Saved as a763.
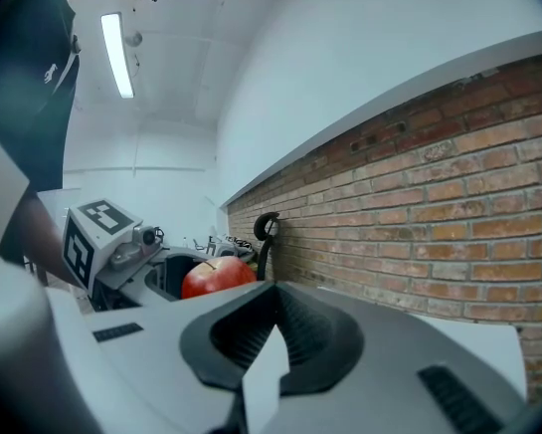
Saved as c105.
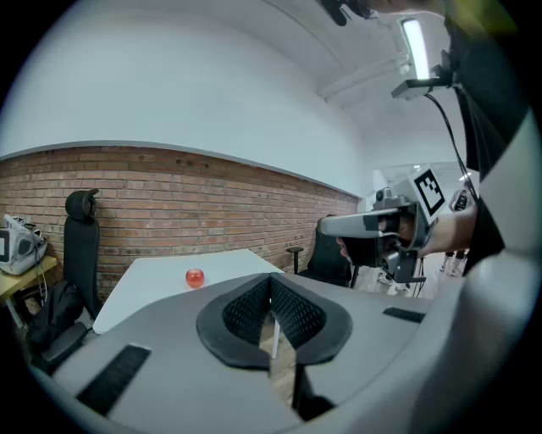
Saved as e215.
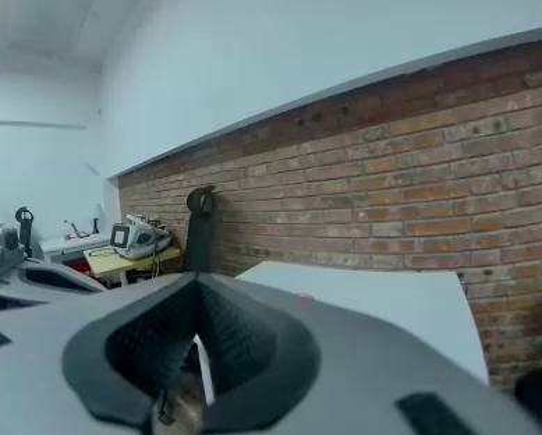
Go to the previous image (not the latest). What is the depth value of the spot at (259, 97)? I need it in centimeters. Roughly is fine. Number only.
82
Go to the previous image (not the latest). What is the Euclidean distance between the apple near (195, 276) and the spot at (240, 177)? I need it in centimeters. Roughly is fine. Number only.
74
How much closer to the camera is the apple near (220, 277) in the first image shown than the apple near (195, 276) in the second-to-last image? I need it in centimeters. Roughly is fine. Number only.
29
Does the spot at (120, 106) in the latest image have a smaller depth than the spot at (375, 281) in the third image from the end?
no
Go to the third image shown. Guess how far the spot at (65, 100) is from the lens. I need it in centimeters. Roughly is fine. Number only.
138
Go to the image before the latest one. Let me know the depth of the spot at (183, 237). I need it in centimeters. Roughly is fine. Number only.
73
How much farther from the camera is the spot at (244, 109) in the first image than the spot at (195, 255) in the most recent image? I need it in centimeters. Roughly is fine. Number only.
17
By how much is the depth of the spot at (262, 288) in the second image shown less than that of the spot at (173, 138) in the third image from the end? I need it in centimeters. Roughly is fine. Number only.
202
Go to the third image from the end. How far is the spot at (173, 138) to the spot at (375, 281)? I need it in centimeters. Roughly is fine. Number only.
302
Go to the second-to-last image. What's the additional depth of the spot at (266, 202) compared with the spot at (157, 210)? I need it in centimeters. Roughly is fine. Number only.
48
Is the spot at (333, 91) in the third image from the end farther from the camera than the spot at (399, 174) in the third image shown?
no
